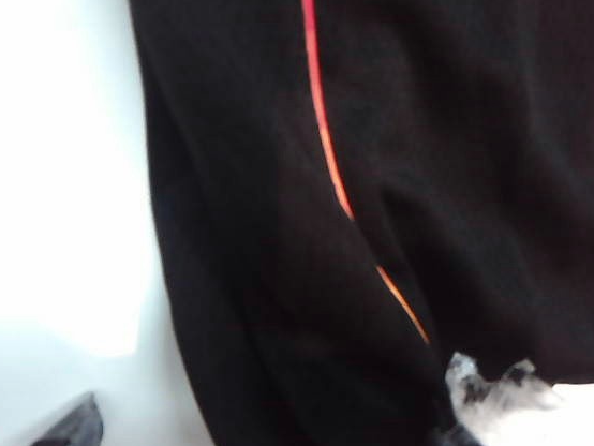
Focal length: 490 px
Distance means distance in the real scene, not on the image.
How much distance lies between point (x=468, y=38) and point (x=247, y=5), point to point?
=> Best guess: 5.5 centimeters.
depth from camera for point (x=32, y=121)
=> 8.9 centimeters or so.
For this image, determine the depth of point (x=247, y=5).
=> Roughly 9.3 centimeters from the viewpoint.
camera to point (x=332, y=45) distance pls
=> About 10.4 centimeters.
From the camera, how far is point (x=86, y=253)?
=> 9.8 centimeters, roughly.
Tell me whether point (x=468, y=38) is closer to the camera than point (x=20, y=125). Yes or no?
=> No
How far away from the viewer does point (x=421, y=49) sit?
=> 11.3 centimeters from the camera.
